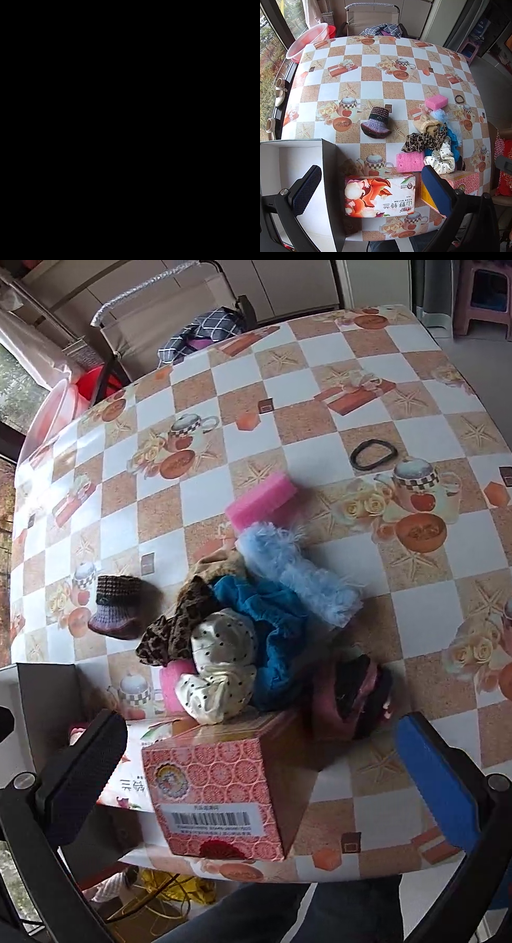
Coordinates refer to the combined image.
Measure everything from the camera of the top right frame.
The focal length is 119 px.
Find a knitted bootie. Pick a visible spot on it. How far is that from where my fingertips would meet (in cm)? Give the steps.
Where the fingertips would meet: pixel (370, 163), depth: about 13.1 cm
Knitted bootie: pixel (376, 124), depth: about 28.5 cm
Forward = object depth - fingertip depth = 28.5 - 13.1 = 15.4 cm
Right of the fingertips: about 1.5 cm
Down from the fingertips: about -5.4 cm
Straight-line distance = sqrt(forward^2 + right^2 + down^2) = sqrt(15.4^2 + 1.5^2 + (-5.4)^2) = 16.4 cm
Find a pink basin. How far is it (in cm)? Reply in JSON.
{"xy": [308, 40], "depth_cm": 68.2}
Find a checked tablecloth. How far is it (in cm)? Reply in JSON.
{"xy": [393, 58], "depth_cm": 39.7}
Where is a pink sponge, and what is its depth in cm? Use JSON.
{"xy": [410, 161], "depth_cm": 27.4}
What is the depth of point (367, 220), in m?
0.254
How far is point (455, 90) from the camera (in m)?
0.393
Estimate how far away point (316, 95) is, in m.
0.333
